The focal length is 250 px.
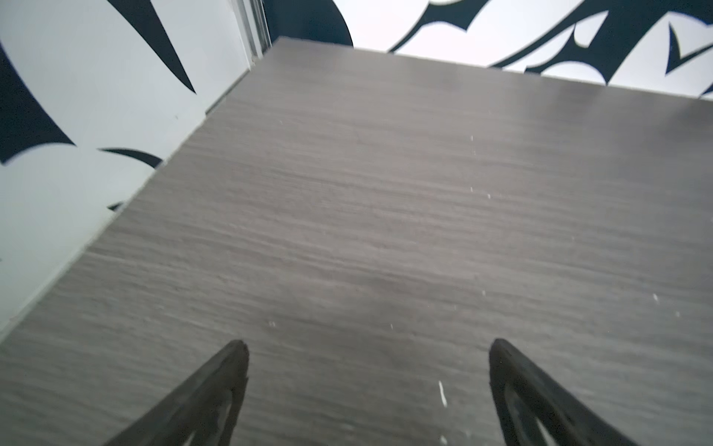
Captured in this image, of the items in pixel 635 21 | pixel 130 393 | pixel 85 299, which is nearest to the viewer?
pixel 130 393

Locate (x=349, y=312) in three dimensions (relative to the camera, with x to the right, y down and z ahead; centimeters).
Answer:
(-1.0, 5.8, 15.4)

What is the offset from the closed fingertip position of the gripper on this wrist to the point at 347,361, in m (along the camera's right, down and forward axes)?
(-0.009, 0.027, 0.044)

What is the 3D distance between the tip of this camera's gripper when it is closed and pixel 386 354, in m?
0.06

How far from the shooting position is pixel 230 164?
23.0 centimetres

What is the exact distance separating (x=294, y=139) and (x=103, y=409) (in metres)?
0.22

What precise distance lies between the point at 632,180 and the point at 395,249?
0.24m

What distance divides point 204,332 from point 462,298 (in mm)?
159

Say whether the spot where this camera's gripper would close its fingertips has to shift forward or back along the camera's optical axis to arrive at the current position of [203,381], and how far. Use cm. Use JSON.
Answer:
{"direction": "back", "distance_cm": 2.3}

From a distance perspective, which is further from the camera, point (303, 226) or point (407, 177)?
point (407, 177)

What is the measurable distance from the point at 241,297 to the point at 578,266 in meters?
0.23

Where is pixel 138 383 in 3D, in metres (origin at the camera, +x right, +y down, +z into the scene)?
(-0.119, 0.084, 0.131)

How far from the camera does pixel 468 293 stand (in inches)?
6.45

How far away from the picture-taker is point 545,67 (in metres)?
0.37

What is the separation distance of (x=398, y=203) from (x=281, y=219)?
95 millimetres

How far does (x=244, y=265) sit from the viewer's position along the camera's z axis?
171 mm

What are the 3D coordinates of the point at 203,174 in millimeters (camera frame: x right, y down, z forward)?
(-144, -32, 222)

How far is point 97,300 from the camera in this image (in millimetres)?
156

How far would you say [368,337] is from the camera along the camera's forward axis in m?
0.15

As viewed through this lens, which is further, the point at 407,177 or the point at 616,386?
the point at 407,177

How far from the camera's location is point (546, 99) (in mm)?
319

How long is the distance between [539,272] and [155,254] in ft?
0.89

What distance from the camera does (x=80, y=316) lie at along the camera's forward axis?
0.15 meters

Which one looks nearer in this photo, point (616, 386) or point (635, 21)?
point (616, 386)

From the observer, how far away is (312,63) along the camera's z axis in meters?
0.35

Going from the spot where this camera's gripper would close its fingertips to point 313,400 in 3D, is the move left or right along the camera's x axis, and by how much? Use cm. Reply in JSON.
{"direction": "left", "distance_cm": 2.6}

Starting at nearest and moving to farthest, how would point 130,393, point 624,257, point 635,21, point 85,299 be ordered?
point 130,393, point 85,299, point 624,257, point 635,21
